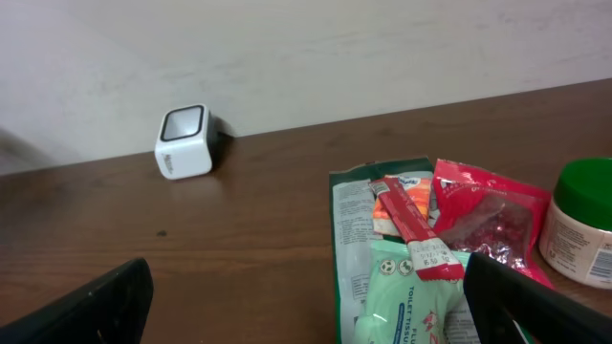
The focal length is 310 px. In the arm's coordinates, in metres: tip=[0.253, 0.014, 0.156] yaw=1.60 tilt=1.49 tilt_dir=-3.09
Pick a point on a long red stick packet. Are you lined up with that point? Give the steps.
Long red stick packet: at (436, 264)
Spot straight below the gripper: below the image
Offset right in the image ≈ 0.073 m
Offset up in the image ≈ 0.091 m
Image right, in the arm's axes = (cos(yaw), sin(yaw)) = (cos(1.60), sin(1.60)) = (-0.029, 1.000)
Image up, in the arm's axes = (-sin(yaw), cos(yaw)) = (-1.000, -0.029)
Move = offset right * image right + offset up * image up = 0.073 * (-0.029, 1.000) + 0.091 * (-1.000, -0.029) = (-0.093, 0.070) m
Target = tip + move = (0.253, 0.014) + (-0.093, 0.070) = (0.160, 0.084) m
Length of the move = sqrt((-0.093)^2 + 0.070^2) = 0.116 m
Lined up (within 0.02 m)? 0.116 >= 0.02, so no
